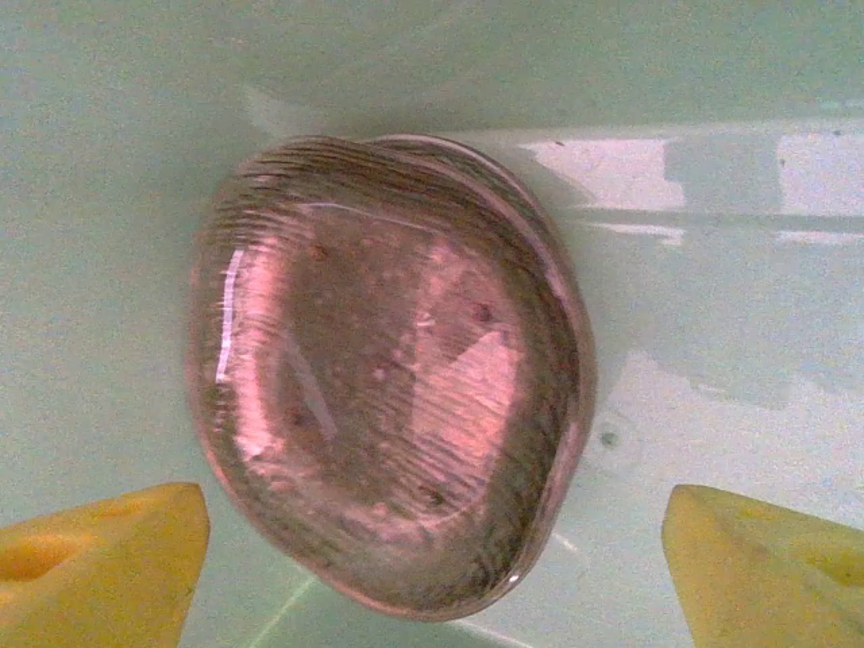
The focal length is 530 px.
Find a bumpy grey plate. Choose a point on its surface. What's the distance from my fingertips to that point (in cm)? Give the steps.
Where the fingertips would meet: at (437, 513), depth ≈ 9.4 cm
Bumpy grey plate: at (392, 354), depth ≈ 16.7 cm
Ahead = object depth − fingertip depth = 16.7 − 9.4 = 7.3 cm
Right of the fingertips ≈ -1.3 cm
Down from the fingertips ≈ -2.4 cm
Distance = √(ahead² + right² + down²) = √(7.3² + (-1.3)² + (-2.4)²) = 7.8 cm
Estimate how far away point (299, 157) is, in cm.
16.0
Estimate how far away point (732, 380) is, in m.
0.157
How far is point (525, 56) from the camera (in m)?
0.162
